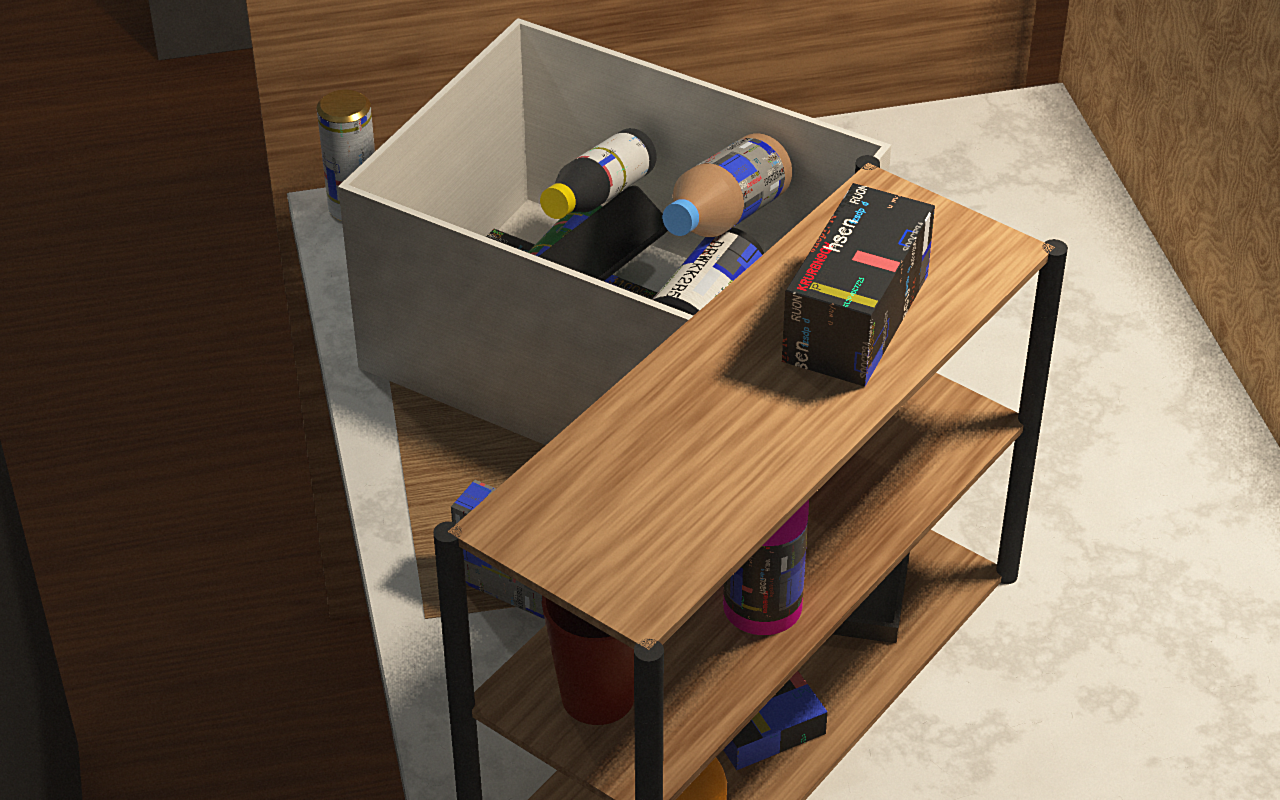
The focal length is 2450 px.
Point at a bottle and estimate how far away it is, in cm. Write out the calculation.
Pixel: (600, 174)
Opposite edges: (584, 154), (611, 197)
Size in pixels = √((611 - 584)² + (197 - 154)²) = 51 px
Real size ≈ 4.7 cm
Depth = focal length × real size / size in pixels = 2450 × 4.7 / 51 = 225.8 cm
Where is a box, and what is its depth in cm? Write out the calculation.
Pixel: (857, 284)
Opposite edges: (808, 369), (905, 197)
Size in pixels = √((905 - 808)² + (369 - 197)²) = 197 px
Real size ≈ 15.1 cm
Depth = focal length × real size / size in pixels = 2450 × 15.1 / 197 = 187.8 cm
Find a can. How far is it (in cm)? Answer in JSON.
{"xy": [343, 139], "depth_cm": 241.4}
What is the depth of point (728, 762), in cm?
198.1
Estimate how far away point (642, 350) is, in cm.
210.5
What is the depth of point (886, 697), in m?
2.029
